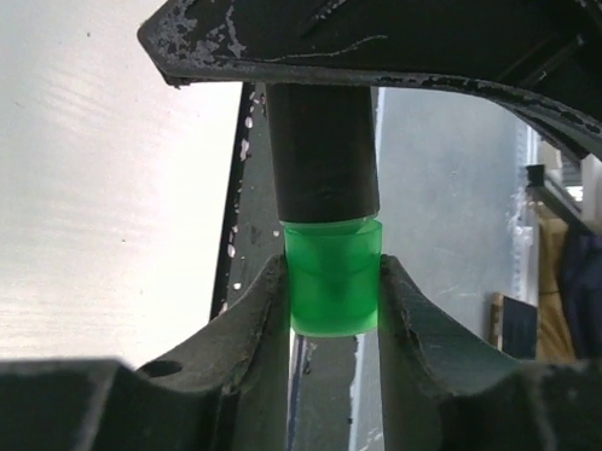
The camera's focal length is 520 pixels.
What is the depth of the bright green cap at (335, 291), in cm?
14.3
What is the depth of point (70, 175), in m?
0.192
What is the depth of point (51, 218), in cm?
18.6
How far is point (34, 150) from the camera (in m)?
0.182
